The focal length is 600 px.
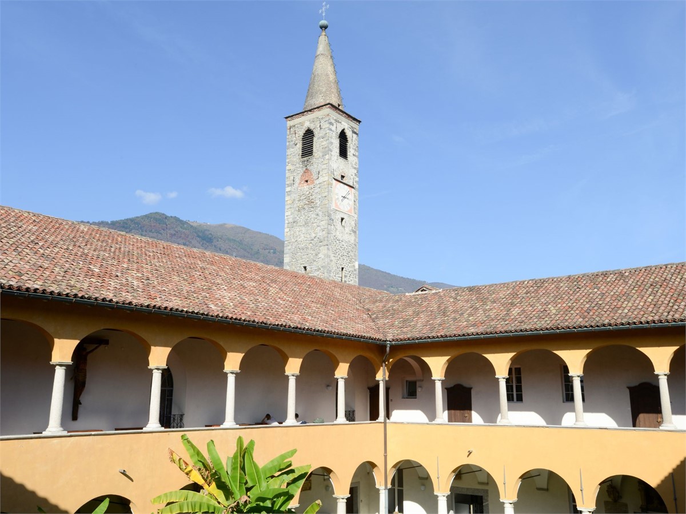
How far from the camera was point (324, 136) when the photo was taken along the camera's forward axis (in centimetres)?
3256

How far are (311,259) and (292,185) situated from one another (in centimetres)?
465

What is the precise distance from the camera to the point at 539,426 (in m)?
16.9

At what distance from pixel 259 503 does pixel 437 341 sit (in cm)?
851

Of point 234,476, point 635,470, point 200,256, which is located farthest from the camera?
point 200,256

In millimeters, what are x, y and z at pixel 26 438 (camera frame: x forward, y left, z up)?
(11461, 5999, -3441)

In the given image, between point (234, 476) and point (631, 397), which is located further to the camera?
point (631, 397)

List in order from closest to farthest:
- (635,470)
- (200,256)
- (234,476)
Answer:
(234,476)
(635,470)
(200,256)

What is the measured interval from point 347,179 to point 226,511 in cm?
2403

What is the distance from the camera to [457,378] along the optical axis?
2097 centimetres

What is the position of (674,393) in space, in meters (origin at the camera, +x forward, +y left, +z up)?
(16.61, -9.12, -3.76)

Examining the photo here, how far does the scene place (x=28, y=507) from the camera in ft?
37.1

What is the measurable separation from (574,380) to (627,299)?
2.65 meters

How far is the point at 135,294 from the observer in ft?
44.5

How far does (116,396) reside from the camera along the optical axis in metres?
15.7

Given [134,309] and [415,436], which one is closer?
[134,309]

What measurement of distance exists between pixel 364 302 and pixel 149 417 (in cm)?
1089

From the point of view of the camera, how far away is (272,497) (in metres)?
11.6

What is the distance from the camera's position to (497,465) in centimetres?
1741

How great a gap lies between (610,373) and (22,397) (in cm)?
1574

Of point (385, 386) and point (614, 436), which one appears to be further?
point (385, 386)

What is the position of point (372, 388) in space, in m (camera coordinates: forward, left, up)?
(22.95, -1.12, -5.00)

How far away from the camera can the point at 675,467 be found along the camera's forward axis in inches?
574
